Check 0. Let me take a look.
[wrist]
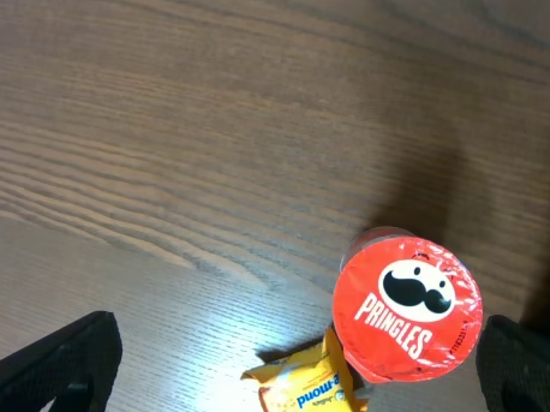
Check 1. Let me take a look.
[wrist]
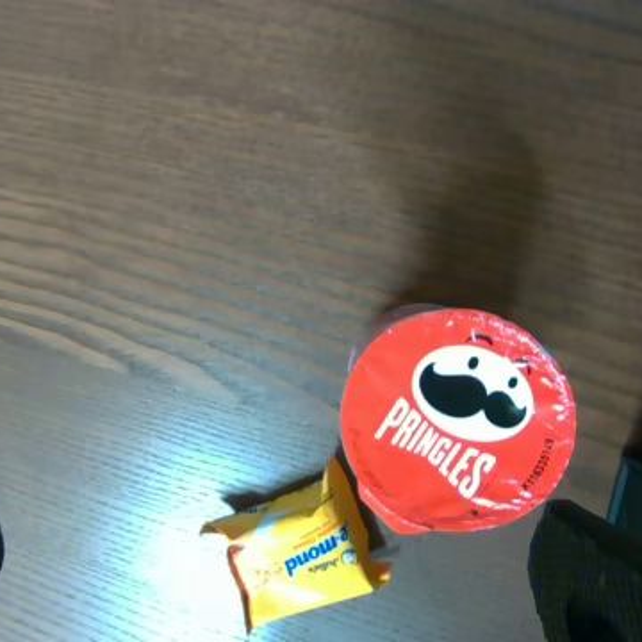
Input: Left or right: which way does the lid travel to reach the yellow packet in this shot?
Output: Left
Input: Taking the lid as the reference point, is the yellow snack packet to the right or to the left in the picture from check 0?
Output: Left
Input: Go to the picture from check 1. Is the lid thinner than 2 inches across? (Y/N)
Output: N
